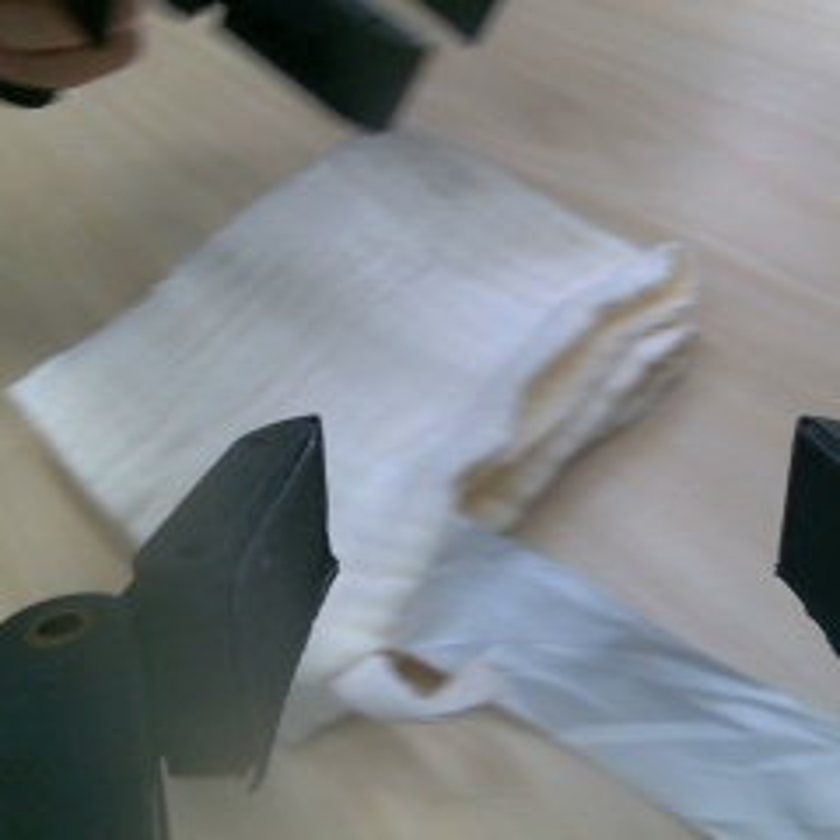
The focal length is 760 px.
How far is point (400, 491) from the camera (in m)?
0.19
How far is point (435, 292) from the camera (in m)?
0.23
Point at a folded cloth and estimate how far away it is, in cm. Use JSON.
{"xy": [397, 330], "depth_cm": 22.6}
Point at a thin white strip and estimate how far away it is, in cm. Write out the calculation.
Position in the image: (607, 684)
Edges: (614, 770), (683, 644)
Apparent span = sqrt((683 - 614)**2 + (770 - 644)**2) = 144 px
Physical span ~ 2.8 cm
Depth = focal length * physical span / apparent span = 760 * 2.8 / 144 = 14.8 cm
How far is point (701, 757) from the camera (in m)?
0.14
